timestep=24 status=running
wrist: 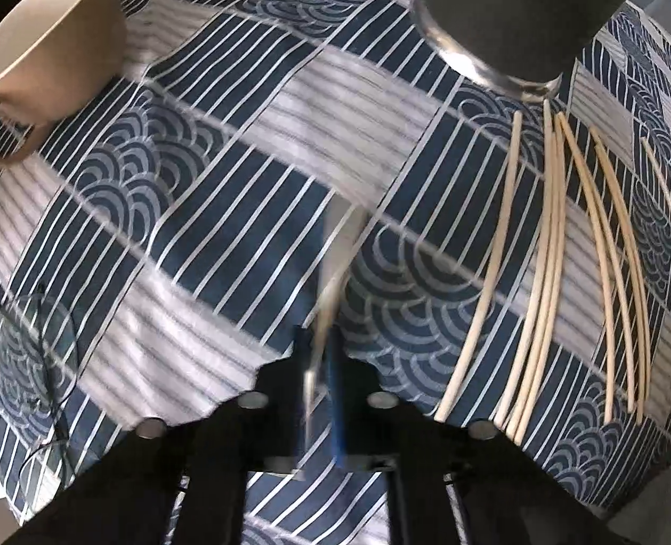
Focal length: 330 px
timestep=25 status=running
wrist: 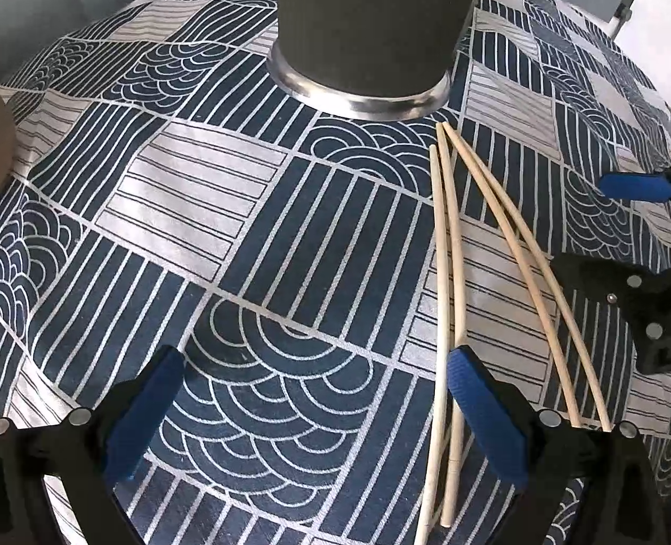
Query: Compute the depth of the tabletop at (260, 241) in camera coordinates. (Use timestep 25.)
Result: About 13.2 centimetres.
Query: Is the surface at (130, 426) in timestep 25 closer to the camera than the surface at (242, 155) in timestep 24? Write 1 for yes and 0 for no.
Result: 1
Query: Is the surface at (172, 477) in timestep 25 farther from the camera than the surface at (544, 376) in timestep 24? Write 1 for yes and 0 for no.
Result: 0
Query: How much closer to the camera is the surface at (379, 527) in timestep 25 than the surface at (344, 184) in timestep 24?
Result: 4.4 centimetres.
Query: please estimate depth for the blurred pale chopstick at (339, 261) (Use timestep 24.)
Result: About 13.6 centimetres.
